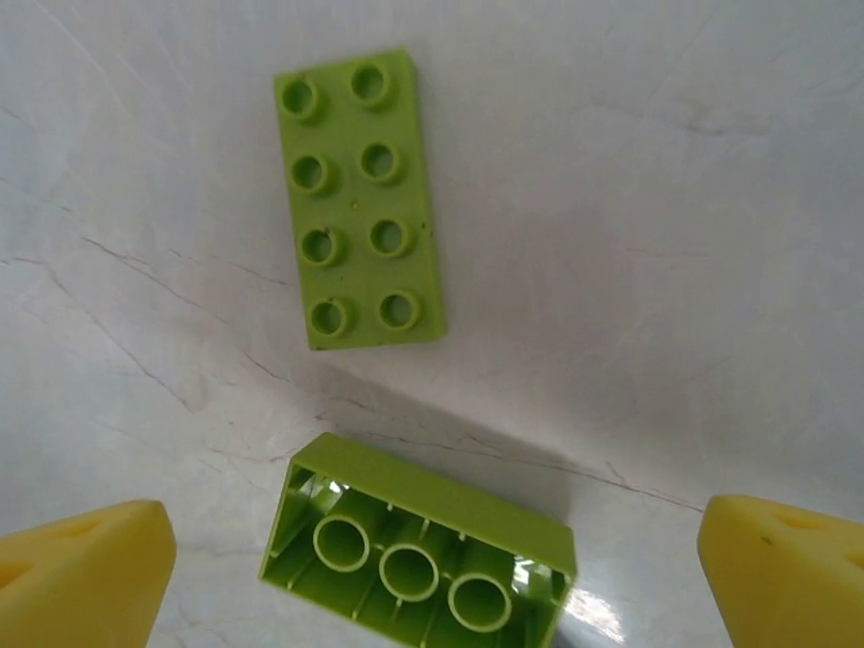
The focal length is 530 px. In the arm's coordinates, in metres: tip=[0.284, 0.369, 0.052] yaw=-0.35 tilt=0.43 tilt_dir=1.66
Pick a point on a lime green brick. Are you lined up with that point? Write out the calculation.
Lime green brick: pixel (348, 115)
Where the gripper would land: (462, 457)
Gap right in the image ≈ -0.023 m
Gap up in the image ≈ 0.080 m
Image right, in the arm's axes = (cos(yaw), sin(yaw)) = (cos(-0.35), sin(-0.35)) = (0.939, -0.343)
Image up, in the arm's axes = (-sin(yaw), cos(yaw)) = (0.343, 0.939)
Move = gap right · image right + gap up · image up = -0.023 · (0.939, -0.343) + 0.080 · (0.343, 0.939) = (0.006, 0.083) m
Target = tip + move = (0.284, 0.369) + (0.006, 0.083) = (0.290, 0.452) m
Distance to move = √(0.006² + 0.083²) = 0.083 m
Lined up (within 0.02 m)? 0.083 ≥ 0.02, so no
